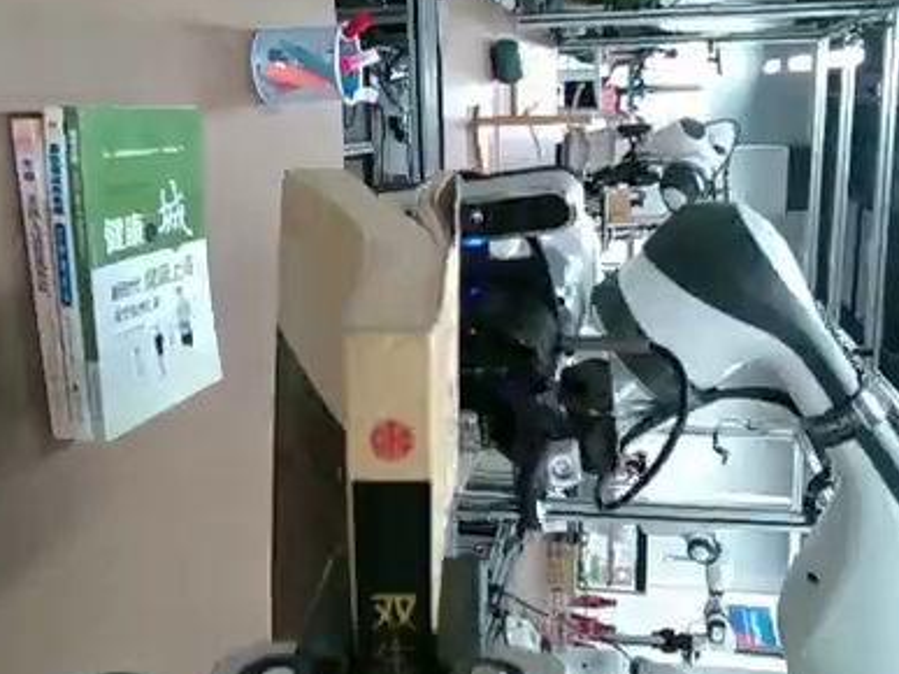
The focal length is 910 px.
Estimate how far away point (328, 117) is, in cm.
120.4
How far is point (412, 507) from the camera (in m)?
0.12
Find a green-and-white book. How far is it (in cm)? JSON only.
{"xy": [135, 159], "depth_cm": 67.2}
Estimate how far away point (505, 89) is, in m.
2.64
